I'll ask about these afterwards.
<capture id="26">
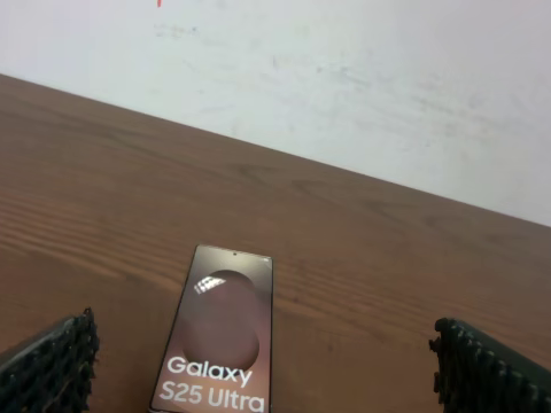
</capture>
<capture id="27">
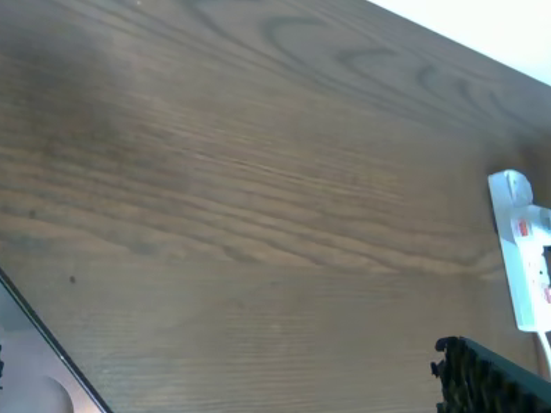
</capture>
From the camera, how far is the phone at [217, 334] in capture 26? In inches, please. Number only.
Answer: 11.0
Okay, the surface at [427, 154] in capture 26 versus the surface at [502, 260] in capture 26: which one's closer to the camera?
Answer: surface at [502, 260] in capture 26
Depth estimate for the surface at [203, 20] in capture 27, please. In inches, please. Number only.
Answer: 16.9
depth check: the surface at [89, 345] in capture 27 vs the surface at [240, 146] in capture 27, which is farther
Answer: surface at [240, 146] in capture 27
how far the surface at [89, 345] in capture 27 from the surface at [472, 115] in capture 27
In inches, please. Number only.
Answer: 23.3
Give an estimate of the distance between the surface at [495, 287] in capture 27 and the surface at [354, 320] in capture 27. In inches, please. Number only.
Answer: 9.7
